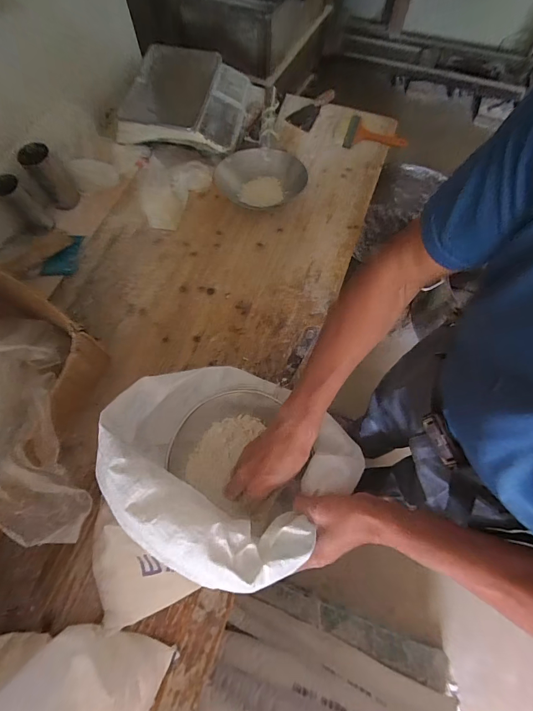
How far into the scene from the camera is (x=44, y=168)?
2.743ft

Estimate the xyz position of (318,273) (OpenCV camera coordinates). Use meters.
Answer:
(0.127, -0.209, 0.878)

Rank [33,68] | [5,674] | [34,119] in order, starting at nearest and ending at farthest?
[5,674] < [34,119] < [33,68]

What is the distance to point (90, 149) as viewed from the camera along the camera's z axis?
951 mm

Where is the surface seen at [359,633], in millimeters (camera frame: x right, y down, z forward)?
(284, 848, 1164)

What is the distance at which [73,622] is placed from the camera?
622mm

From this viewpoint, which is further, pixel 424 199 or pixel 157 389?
pixel 424 199

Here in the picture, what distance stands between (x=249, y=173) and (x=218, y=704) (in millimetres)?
1187

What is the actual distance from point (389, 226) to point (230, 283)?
916mm

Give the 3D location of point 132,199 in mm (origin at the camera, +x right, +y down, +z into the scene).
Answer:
(-386, -455, 985)

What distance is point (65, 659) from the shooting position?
50.2cm

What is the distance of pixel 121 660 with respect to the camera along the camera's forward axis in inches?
22.19

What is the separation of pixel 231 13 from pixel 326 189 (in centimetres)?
104.8

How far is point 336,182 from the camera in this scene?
99.8cm

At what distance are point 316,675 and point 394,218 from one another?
152.6 cm

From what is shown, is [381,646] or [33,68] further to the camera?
[381,646]

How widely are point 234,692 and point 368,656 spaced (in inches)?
21.81

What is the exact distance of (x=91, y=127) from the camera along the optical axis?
2.988 ft

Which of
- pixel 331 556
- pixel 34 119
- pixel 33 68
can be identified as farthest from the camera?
pixel 33 68

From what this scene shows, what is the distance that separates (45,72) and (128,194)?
1.386ft

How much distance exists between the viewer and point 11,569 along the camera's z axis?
641 mm

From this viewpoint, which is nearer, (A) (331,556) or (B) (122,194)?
(A) (331,556)

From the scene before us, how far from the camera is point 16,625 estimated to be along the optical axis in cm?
61.8
